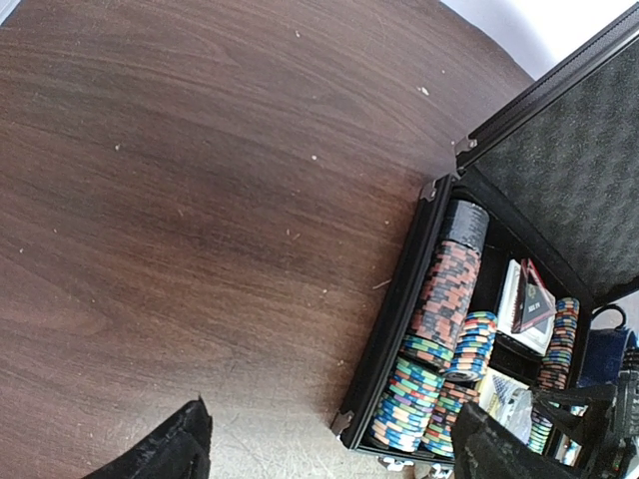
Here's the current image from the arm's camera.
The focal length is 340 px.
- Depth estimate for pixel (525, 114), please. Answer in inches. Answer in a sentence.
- Pixel (525, 114) sits about 7.5 in away.
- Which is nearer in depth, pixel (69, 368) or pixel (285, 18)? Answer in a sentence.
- That's pixel (69, 368).
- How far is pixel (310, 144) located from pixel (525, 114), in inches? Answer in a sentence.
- They're about 6.0 in apart.
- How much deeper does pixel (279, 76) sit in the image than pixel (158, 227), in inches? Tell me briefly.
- Close to 1.7 in.
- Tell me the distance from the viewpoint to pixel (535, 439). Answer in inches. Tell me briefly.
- Close to 9.8 in.
